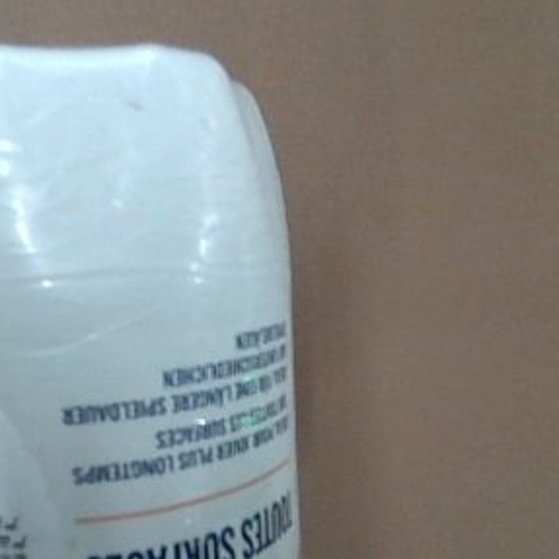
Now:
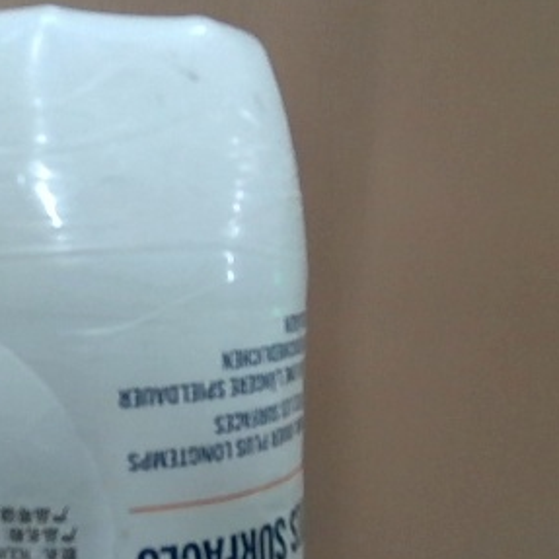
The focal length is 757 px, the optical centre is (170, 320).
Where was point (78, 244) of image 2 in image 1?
moved
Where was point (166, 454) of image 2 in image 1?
moved
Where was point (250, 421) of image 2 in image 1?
moved
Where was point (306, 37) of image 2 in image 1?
hidden
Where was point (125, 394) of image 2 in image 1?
moved
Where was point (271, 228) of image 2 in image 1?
moved
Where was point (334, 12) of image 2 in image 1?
hidden
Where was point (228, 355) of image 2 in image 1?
moved
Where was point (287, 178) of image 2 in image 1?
moved
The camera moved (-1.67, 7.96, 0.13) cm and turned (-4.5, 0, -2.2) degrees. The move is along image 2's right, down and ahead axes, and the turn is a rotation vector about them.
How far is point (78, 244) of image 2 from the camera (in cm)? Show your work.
Match in image 1: it moved, so can't triangulate
Estimated depth ≈ 9.0 cm
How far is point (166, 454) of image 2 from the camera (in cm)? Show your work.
Match in image 1: it moved, so can't triangulate
Estimated depth ≈ 9.3 cm
